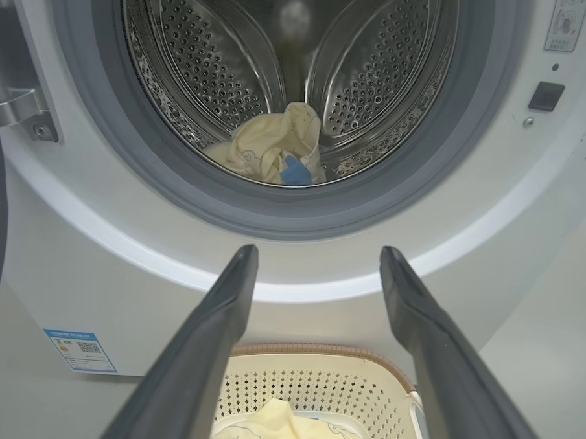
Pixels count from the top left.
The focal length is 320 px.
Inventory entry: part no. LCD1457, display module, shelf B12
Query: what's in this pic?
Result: An open front-loading washing machine with a pale yellow cloth item in its drum, a laundry basket below, and two gripper fingers in the foreground.
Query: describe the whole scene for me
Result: A gripper is facing the open door of a white front-loader, with a pale yellow fabric item with a blue patch lying in the metal drum. Below it is a cream perforated basket with more pale yellow fabric inside. A blue and white sticker with a QR code is on the lower left of the machine.
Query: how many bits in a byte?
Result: 8 bits
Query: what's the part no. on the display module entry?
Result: LCD1457
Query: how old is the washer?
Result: Can't tell from the photo.
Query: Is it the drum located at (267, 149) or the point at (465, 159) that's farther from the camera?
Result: The drum located at (267, 149) is further away.
